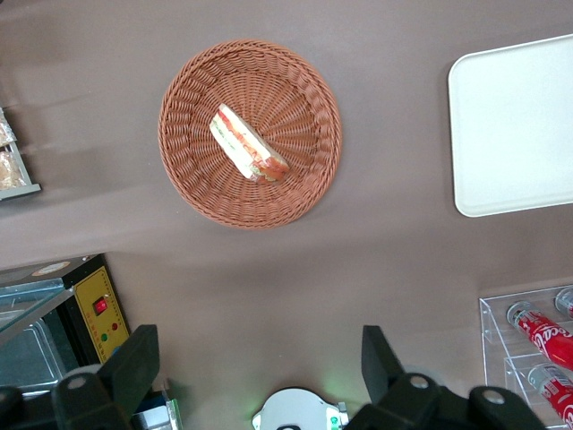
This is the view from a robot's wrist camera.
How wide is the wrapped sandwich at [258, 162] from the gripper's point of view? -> A grasp on the wrapped sandwich at [258, 162] requires a jaw opening of about 6.2 centimeters.
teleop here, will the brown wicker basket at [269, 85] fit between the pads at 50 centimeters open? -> Yes.
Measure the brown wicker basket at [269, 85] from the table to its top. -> The brown wicker basket at [269, 85] rises 5.4 centimeters from the table.
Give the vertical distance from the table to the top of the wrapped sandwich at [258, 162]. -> The top of the wrapped sandwich at [258, 162] is 3.8 centimeters above the table.
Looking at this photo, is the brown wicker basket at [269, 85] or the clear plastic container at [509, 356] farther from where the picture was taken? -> Of the two, the brown wicker basket at [269, 85] and the clear plastic container at [509, 356], the farther is the clear plastic container.
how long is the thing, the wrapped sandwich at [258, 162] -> The true length of the wrapped sandwich at [258, 162], not its pixel size, is 14.7 centimeters.
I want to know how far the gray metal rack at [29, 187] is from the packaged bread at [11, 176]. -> From the gray metal rack at [29, 187] to the packaged bread at [11, 176] it is 3.8 centimeters.
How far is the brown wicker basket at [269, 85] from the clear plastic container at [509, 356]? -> As the crow flies, the brown wicker basket at [269, 85] to the clear plastic container at [509, 356] is 67.0 centimeters.
